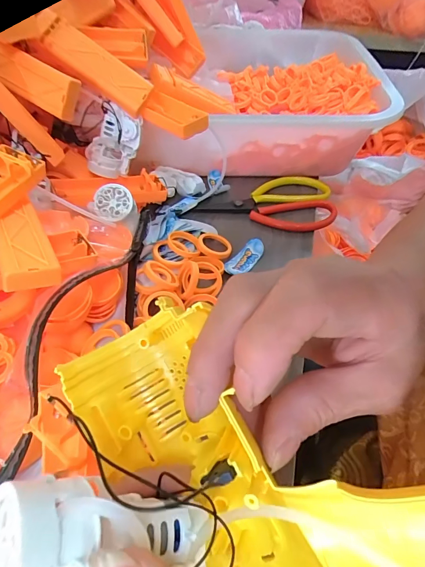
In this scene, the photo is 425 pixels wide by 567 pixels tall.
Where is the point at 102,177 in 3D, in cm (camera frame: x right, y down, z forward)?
(-10.9, -10.5, 35.2)

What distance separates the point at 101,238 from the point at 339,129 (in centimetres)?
26.4

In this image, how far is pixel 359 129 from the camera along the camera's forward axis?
1.212 ft

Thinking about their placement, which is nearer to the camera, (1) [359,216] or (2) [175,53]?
(2) [175,53]

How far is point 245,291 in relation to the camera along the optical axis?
11.4 cm

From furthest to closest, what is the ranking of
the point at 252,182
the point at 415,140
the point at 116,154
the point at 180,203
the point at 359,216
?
the point at 415,140, the point at 359,216, the point at 252,182, the point at 180,203, the point at 116,154

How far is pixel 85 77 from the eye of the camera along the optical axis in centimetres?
30.8

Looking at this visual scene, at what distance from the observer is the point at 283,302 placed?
100mm

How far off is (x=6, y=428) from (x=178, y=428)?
0.417ft

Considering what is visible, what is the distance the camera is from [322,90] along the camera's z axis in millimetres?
433

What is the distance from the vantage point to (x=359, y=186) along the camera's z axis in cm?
70.2

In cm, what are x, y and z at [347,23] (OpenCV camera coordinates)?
(31.8, -61.2, 84.0)

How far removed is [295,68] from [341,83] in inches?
2.69

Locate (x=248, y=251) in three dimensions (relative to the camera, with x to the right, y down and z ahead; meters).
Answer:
(0.035, -0.032, 0.352)

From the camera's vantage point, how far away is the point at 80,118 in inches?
14.48

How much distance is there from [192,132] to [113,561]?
30.7 centimetres

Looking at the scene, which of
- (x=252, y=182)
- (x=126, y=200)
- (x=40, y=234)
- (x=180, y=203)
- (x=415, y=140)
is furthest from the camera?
(x=415, y=140)

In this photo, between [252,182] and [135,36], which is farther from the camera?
[252,182]

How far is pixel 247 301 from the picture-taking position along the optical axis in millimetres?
112

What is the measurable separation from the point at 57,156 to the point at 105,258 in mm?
103

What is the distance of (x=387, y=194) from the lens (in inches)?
28.00

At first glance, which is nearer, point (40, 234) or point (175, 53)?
point (40, 234)

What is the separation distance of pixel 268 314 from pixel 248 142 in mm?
329
